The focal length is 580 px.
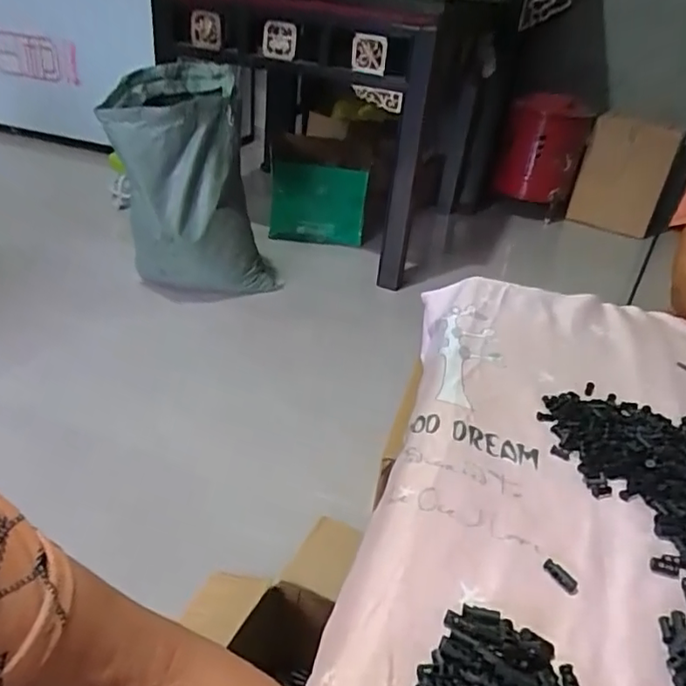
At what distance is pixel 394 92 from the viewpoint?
149.7cm

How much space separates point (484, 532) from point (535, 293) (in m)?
0.459

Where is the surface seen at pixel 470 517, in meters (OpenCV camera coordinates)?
(0.099, 0.136, 0.448)

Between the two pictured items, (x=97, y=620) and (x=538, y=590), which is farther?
(x=538, y=590)

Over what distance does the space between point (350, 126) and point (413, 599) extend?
1972 millimetres

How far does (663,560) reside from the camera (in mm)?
431

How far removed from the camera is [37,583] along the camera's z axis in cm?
25.8

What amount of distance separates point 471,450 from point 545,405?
0.392 feet

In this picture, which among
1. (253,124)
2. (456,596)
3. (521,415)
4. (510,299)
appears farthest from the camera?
(253,124)

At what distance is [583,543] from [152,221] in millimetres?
1347

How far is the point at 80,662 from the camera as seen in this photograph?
0.881ft

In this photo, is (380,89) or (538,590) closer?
(538,590)

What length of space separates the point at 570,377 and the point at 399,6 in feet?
4.496

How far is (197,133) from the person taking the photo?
4.685 ft

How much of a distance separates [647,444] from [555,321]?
26.9 centimetres

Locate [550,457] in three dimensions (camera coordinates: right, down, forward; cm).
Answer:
(18.8, 10.4, 52.3)

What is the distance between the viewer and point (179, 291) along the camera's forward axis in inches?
66.24

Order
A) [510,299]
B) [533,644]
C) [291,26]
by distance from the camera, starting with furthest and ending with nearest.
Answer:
[291,26] → [510,299] → [533,644]

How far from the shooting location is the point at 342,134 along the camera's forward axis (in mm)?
2146

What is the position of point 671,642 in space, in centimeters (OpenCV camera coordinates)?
(21.3, 19.4, 37.4)

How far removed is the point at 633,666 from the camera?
36.0 centimetres

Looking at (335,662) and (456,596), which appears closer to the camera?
(335,662)

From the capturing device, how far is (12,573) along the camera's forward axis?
252 millimetres
